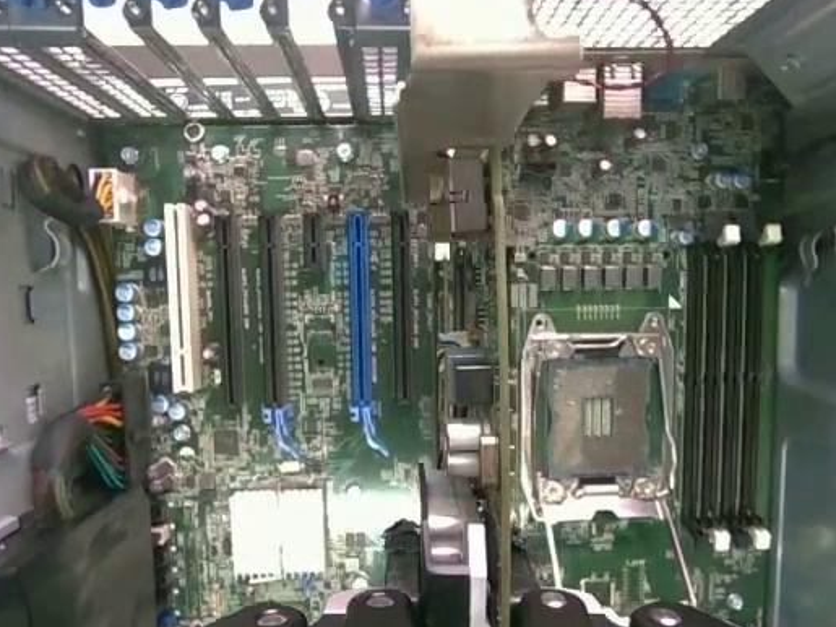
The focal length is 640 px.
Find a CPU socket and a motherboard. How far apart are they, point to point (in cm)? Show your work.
CPU socket: at (594, 398), depth ≈ 31.5 cm
Motherboard: at (310, 333), depth ≈ 30.7 cm
Difference across the image ≈ 14.2 cm
Depth difference = 31.5 - 30.7 = 0.8 cm
Distance = sqrt(difference across the image^2 + depth difference^2) = sqrt(14.2^2 + 0.8^2) = 14.2 cm
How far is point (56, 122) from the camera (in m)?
0.265
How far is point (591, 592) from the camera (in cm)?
32.4
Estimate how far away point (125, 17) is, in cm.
18.9
